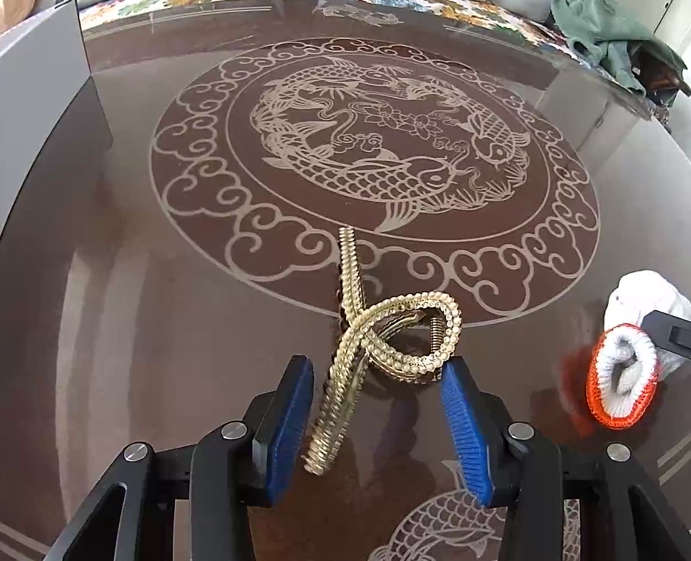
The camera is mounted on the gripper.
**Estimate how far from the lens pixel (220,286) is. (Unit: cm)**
15.7 cm.

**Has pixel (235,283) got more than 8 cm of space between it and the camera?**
Yes.

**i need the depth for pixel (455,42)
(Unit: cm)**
36.5 cm.

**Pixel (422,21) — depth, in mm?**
398 mm.

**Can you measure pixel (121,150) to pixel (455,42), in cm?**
41.6 cm.

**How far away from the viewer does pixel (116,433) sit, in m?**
0.116 m.

